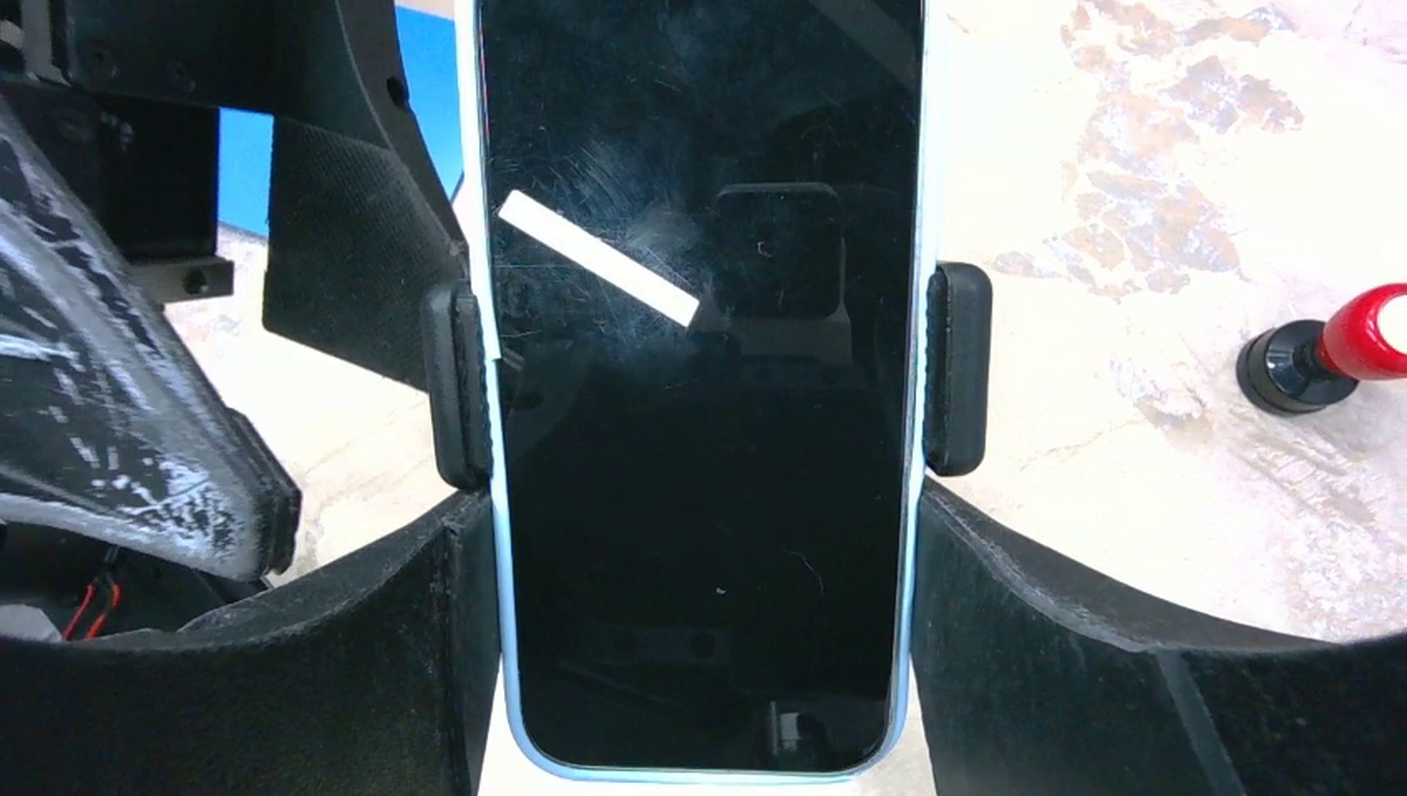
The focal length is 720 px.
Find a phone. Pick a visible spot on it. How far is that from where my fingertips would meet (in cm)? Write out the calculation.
Where the fingertips would meet: pixel (709, 483), depth ~ 15.0 cm
Phone: pixel (686, 203), depth ~ 11.4 cm
Forward = object depth - fingertip depth = 11.4 - 15.0 = -3.6 cm
Right of the fingertips ~ -0.3 cm
Down from the fingertips ~ -4.8 cm
Distance = sqrt(forward**2 + right**2 + down**2) = sqrt((-3.6)**2 + (-0.3)**2 + (-4.8)**2) = 6.0 cm
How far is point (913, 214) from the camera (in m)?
0.11
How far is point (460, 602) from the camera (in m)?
0.11
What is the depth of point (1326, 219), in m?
0.34
